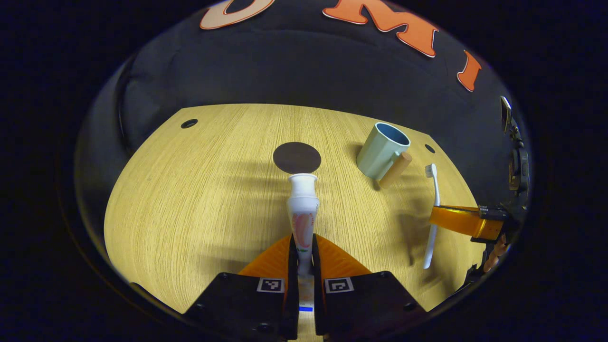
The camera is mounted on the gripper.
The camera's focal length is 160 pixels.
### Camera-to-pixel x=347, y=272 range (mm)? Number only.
77

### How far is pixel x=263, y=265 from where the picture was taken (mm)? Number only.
86

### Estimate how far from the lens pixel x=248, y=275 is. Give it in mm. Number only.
72

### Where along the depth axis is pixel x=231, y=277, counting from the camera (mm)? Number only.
62

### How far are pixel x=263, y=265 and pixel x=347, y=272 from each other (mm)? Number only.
58

